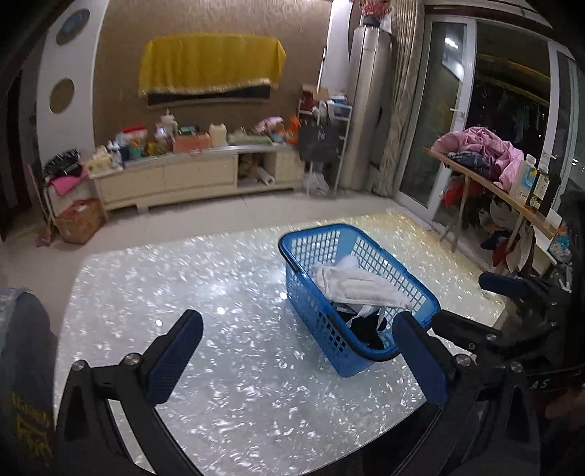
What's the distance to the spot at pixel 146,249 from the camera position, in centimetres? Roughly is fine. 51
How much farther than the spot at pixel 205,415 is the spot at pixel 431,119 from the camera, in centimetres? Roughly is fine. 146
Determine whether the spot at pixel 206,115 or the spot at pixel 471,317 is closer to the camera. spot at pixel 471,317
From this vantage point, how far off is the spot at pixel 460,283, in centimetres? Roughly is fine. 55
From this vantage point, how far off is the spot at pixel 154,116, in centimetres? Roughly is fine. 131
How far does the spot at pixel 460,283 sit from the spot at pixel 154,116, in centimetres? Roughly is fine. 215
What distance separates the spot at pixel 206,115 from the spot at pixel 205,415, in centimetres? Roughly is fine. 193
